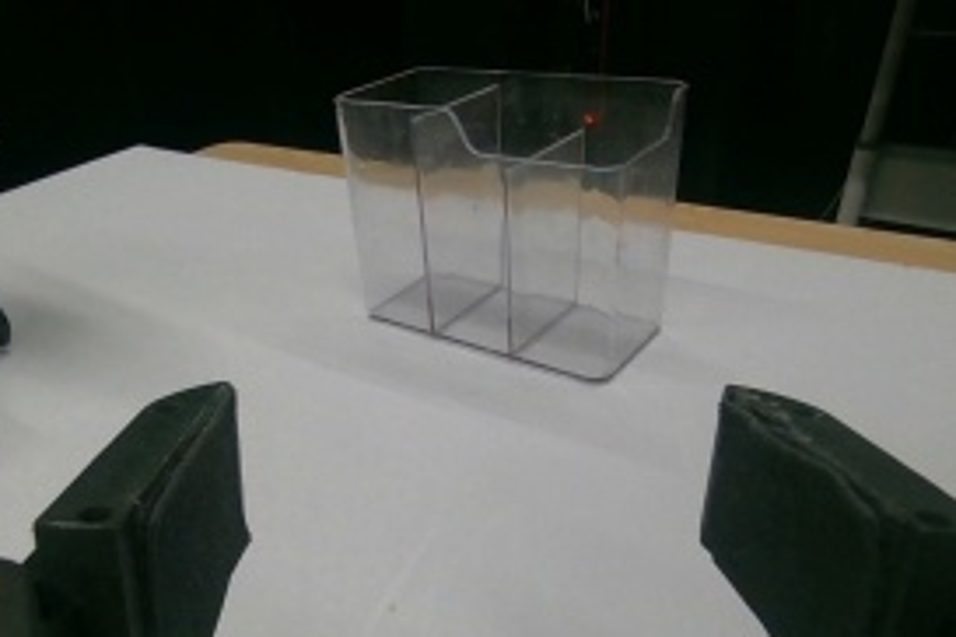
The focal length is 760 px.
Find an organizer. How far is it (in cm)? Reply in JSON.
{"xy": [513, 166], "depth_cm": 27.1}
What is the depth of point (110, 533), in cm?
6.6
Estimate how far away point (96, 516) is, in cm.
6.9
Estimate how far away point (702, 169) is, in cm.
159.6
